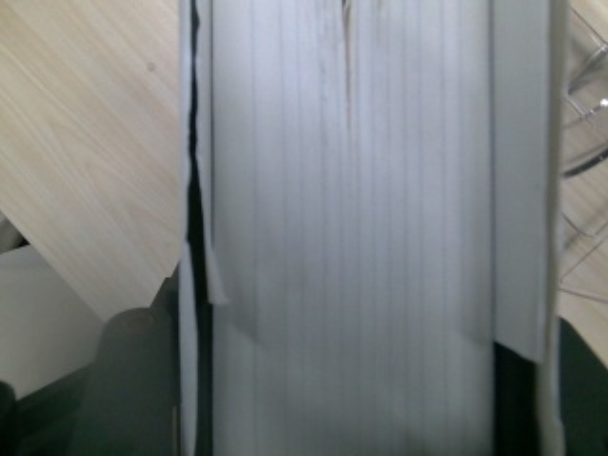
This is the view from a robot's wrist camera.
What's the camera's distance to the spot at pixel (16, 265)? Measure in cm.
approximately 38.5 cm
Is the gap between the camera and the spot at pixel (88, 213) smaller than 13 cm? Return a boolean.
false
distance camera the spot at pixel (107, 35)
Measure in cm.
approximately 28.2 cm
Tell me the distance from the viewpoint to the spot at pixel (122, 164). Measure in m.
approximately 0.283 m
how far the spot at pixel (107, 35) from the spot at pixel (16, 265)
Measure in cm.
approximately 24.8 cm
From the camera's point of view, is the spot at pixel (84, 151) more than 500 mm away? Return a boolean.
false
